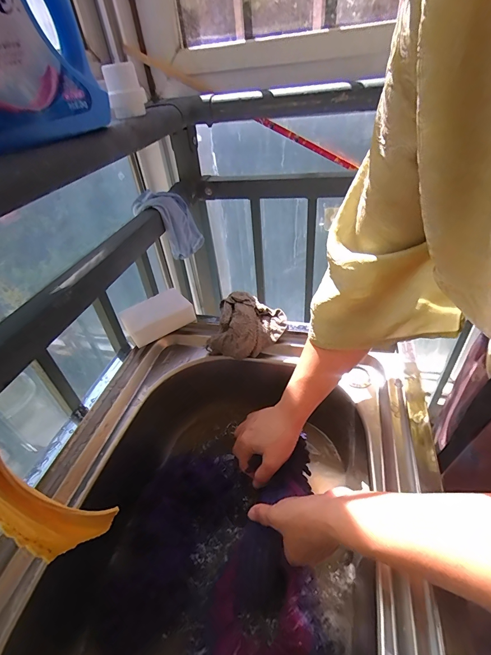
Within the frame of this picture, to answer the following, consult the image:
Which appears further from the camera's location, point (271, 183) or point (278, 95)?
point (271, 183)

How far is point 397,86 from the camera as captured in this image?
0.221 metres

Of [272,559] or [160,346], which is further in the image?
[160,346]

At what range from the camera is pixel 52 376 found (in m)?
0.416

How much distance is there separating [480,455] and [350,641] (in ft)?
0.744

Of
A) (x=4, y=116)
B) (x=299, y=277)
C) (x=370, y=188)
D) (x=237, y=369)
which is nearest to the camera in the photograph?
(x=370, y=188)

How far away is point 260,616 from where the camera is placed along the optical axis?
1.137ft

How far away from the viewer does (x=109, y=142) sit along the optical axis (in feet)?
1.418

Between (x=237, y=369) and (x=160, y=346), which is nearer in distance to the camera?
(x=160, y=346)

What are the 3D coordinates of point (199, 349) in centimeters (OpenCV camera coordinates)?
(-7.4, 3.6, 53.3)

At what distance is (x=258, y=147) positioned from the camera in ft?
2.584

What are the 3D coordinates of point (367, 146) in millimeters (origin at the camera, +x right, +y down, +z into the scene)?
(283, -420, 761)

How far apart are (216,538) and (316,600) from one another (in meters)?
0.133

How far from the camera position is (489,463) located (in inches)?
12.18

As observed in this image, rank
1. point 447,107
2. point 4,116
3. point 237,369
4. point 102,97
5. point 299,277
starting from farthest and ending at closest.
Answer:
1. point 299,277
2. point 237,369
3. point 102,97
4. point 4,116
5. point 447,107

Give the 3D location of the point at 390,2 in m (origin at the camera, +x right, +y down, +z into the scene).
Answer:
(0.239, -0.533, 0.539)

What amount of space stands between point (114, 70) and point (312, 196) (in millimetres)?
410

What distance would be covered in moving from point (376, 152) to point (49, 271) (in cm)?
61.6

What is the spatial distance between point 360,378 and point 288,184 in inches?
17.86

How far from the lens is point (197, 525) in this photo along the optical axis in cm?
43.0

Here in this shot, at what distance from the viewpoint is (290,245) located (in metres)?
0.924

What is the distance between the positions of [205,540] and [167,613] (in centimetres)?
7.9

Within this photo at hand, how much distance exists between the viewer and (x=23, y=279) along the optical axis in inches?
23.54
